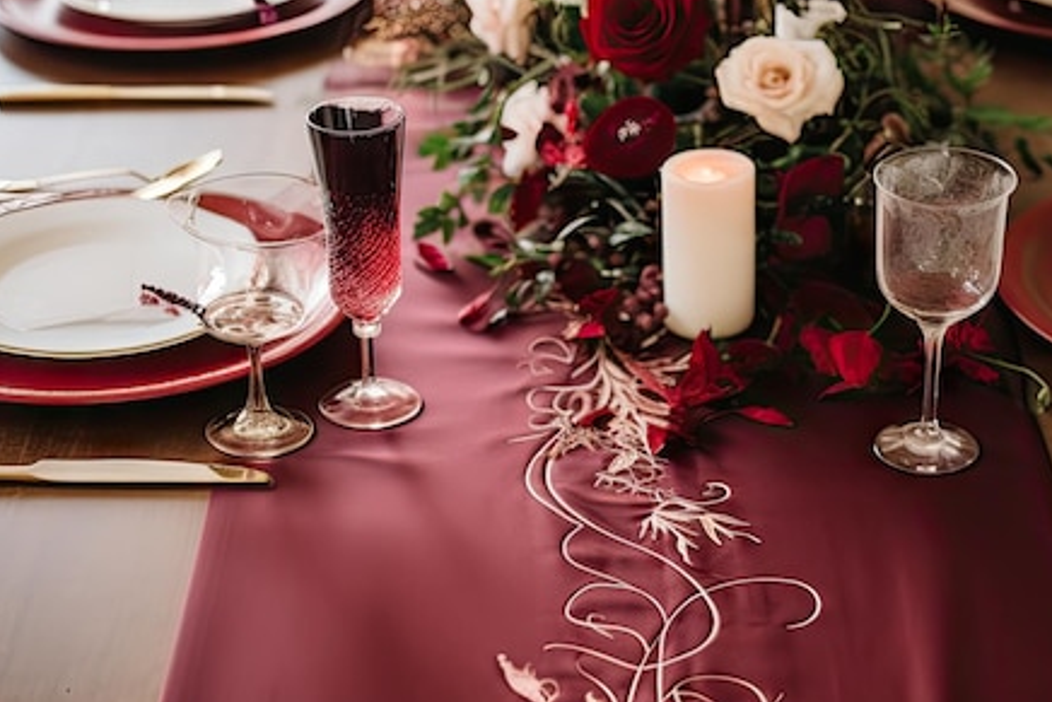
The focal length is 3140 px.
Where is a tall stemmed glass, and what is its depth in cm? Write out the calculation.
Position in the image: (937, 276)
Edges: (925, 471), (947, 145)
Size in the image = √((947 − 925)² + (471 − 145)²) = 327 px
True size ≈ 21.5 cm
Depth = focal length × true size / size in the image = 3140 × 21.5 / 327 = 206.5 cm
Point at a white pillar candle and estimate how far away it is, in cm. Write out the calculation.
Position in the image: (708, 242)
Edges: (708, 150), (712, 336)
Size in the image = √((712 − 708)² + (336 − 150)²) = 186 px
True size ≈ 13.1 cm
Depth = focal length × true size / size in the image = 3140 × 13.1 / 186 = 221.2 cm
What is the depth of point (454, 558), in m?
2.022
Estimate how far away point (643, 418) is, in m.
2.170
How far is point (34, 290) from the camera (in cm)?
226.7
